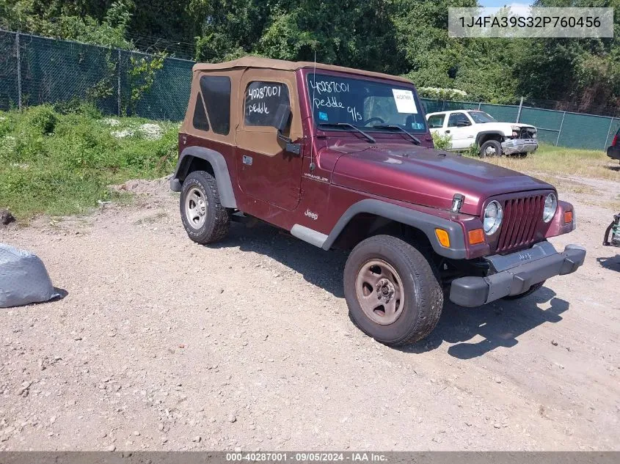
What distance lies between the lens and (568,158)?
16766mm

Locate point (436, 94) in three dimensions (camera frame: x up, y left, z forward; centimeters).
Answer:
(631, -578, 2336)

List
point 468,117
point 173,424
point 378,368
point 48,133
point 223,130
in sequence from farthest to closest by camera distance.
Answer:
point 468,117 → point 48,133 → point 223,130 → point 378,368 → point 173,424

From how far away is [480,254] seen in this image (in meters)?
3.42

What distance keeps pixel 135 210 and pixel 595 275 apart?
5.90 metres

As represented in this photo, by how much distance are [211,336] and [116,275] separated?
1.52m

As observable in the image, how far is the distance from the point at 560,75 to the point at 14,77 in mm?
24598

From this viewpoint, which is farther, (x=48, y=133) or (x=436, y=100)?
(x=436, y=100)

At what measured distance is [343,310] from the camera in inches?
176

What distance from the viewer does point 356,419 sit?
304 cm

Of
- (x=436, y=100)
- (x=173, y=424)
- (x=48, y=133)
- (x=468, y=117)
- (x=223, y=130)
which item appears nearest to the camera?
(x=173, y=424)

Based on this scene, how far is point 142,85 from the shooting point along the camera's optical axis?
50.1 ft

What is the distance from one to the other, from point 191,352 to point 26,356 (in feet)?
3.49

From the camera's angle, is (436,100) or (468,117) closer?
(468,117)

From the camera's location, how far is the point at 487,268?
363 centimetres

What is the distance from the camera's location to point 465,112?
1574 cm

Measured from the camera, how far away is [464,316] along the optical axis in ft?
15.0

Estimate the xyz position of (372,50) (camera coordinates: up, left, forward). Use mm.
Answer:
(8447, -2895, 23688)

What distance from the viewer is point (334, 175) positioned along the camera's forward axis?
413cm

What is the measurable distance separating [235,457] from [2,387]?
4.88ft

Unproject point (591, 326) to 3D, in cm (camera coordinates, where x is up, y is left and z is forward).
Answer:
(-84, -250, 453)

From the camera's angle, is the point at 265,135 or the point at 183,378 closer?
the point at 183,378

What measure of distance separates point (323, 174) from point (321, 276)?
4.45 ft
